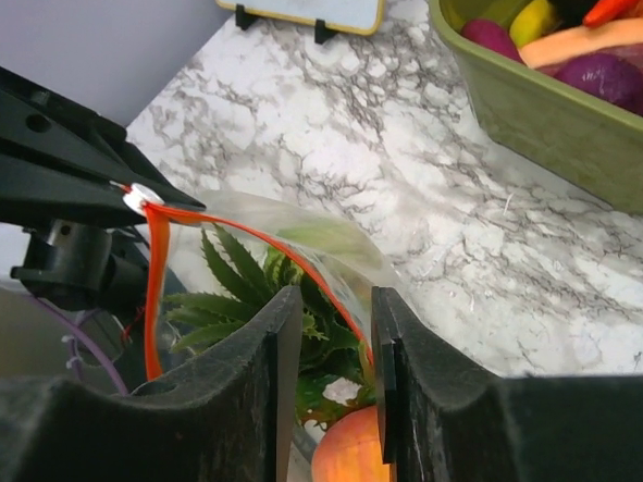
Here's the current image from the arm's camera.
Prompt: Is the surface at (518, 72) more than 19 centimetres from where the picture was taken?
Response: yep

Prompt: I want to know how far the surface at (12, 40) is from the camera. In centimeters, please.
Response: 62.1 centimetres

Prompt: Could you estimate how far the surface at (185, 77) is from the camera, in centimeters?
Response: 73.1 centimetres

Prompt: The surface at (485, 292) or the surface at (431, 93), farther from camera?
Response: the surface at (431, 93)

